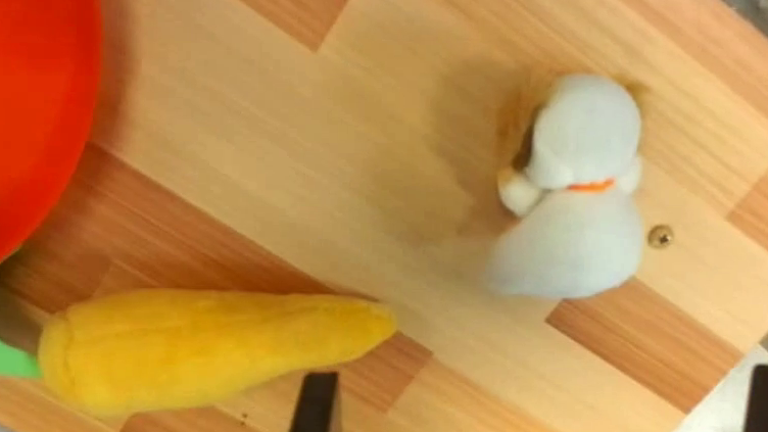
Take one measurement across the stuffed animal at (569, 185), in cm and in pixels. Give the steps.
Actual size ~ 3.9 cm
Endpoints: (497, 180), (635, 191)
Size in pixels = sqrt((635 - 497)**2 + (191 - 180)**2) = 138 px
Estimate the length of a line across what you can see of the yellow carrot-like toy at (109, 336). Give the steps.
Actual size ~ 3.6 cm
Endpoints: (98, 414), (116, 294)
Size in pixels = sqrt((116 - 98)**2 + (414 - 294)**2) = 121 px
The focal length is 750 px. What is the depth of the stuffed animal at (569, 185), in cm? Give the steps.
Distance from the camera = focal length * actual size / size in pixels = 750 * 3.9 / 138 = 21.2 cm
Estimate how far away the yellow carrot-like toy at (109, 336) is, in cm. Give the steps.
Distance from the camera = focal length * actual size / size in pixels = 750 * 3.6 / 121 = 22.3 cm
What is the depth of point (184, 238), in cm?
23.6
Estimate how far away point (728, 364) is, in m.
0.253
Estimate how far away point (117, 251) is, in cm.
23.8
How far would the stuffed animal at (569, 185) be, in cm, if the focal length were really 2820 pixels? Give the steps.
Distance from the camera = focal length * actual size / size in pixels = 2820 * 3.9 / 138 = 79.7 cm
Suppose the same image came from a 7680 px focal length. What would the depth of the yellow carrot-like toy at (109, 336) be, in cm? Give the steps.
Distance from the camera = focal length * actual size / size in pixels = 7680 * 3.6 / 121 = 228.5 cm
